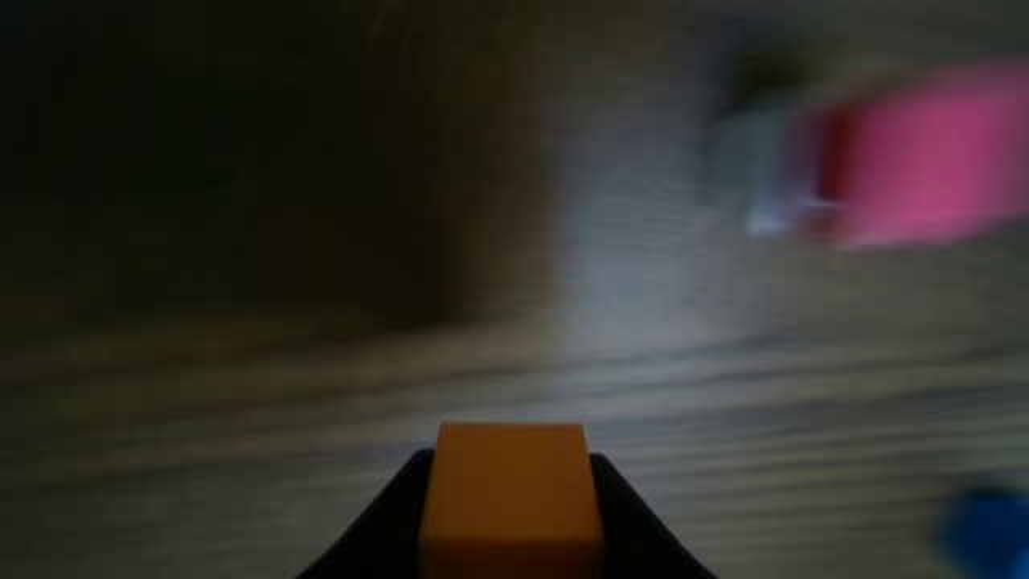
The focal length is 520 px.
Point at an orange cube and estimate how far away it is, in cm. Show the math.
Pixel: (512, 513)
Edges: (426, 500), (595, 500)
Size in the image = 595 − 426 = 169 px
Real size ≈ 2.4 cm
Distance from the camera = focal length × real size ÷ size in the image = 520 × 2.4 ÷ 169 = 7.4 cm
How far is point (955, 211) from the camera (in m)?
0.099
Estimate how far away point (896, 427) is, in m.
0.177
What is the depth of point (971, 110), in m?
0.091
